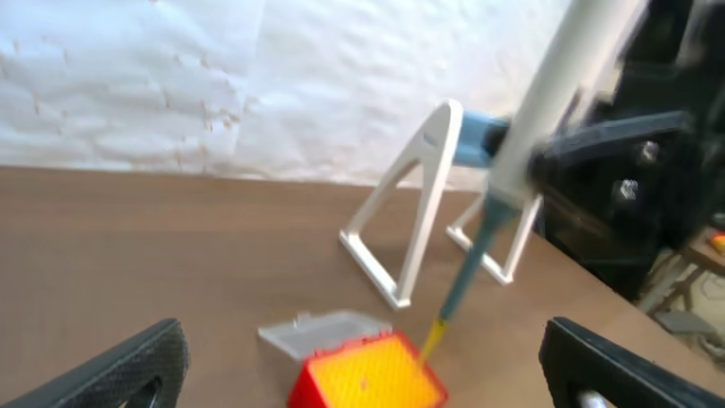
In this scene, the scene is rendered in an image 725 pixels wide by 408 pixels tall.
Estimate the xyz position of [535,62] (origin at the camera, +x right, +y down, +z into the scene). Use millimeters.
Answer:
(474, -375, 960)

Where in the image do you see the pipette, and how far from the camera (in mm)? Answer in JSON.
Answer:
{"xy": [544, 125], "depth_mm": 169}

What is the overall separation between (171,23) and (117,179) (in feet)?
0.763

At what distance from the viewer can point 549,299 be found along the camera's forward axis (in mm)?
710

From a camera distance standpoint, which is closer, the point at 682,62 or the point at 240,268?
the point at 682,62

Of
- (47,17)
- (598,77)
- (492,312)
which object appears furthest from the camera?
(492,312)

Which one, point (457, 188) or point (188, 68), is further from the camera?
point (457, 188)

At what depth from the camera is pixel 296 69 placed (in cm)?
62.0

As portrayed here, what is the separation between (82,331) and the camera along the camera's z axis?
0.327m

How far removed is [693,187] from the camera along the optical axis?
173mm

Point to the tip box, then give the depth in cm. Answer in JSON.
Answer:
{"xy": [365, 374], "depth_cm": 33.3}

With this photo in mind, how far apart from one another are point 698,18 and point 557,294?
68.3cm

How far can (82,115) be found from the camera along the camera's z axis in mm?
488

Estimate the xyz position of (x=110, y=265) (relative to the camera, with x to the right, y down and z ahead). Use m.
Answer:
(-0.267, 0.066, 0.398)

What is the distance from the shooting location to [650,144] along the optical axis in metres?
0.166

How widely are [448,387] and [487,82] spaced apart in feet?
2.404

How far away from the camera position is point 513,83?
0.957m

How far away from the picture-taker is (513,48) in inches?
34.87

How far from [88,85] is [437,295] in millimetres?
576

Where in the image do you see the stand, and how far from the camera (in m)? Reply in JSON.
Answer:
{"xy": [436, 193], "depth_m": 0.471}
